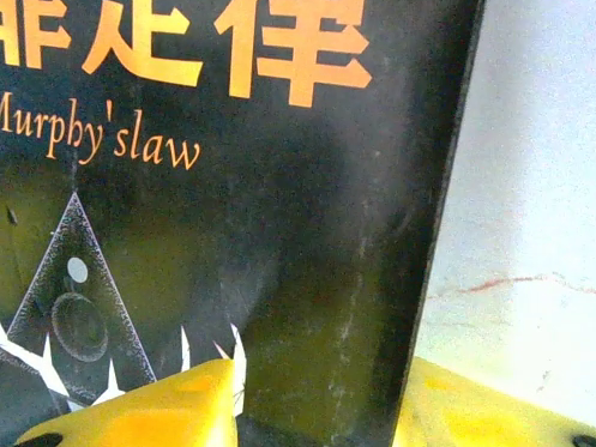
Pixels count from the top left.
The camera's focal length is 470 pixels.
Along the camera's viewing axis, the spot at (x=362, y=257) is 0.08 m out.
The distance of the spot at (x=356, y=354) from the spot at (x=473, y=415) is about 0.02 m.
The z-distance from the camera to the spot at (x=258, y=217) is 0.08 m.
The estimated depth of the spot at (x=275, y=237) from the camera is 0.08 m.
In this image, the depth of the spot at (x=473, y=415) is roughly 0.07 m.
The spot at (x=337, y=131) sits 0.08 m from the camera.
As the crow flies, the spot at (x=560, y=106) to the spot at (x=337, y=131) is 0.03 m.
